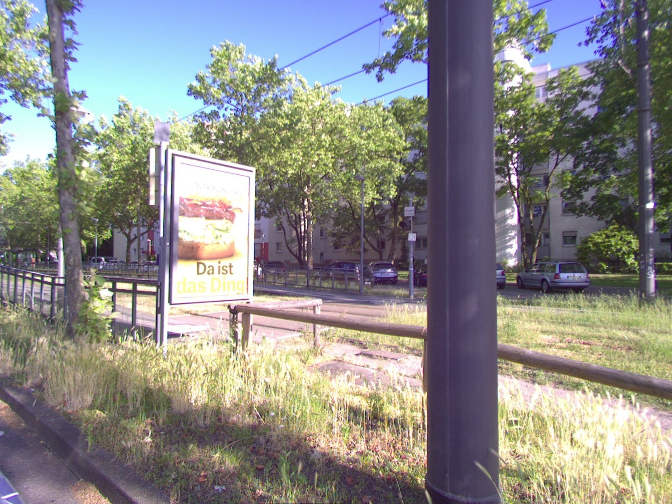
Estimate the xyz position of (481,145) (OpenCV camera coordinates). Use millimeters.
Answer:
(666, -474, 1971)

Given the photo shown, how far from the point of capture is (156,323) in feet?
29.3

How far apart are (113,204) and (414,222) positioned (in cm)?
2907

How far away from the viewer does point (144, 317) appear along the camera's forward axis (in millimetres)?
9752

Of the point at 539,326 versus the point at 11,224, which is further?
the point at 11,224

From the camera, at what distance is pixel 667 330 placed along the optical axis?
6524 millimetres

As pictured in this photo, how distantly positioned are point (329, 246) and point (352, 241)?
11.1ft

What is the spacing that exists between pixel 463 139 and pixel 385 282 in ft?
62.2

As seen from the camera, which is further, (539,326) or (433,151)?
(539,326)

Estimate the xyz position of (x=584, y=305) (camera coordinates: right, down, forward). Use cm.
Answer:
(696, 147, 1233)

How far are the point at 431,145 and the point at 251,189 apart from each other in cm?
449

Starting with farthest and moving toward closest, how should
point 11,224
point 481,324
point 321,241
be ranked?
point 11,224, point 321,241, point 481,324

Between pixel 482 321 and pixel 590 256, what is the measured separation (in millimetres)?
34638

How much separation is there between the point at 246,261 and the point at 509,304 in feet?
33.1

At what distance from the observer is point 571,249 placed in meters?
39.2

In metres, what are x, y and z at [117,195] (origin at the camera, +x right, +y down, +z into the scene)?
(-19.88, -5.01, 36.81)

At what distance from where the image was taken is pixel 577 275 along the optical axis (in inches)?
770

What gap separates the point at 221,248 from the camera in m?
5.77

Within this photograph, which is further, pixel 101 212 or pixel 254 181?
pixel 101 212

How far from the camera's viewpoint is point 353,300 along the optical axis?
1492 centimetres

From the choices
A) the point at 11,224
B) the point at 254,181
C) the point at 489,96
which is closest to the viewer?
the point at 489,96

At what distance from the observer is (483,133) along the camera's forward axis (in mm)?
1953

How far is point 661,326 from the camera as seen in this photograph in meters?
6.55
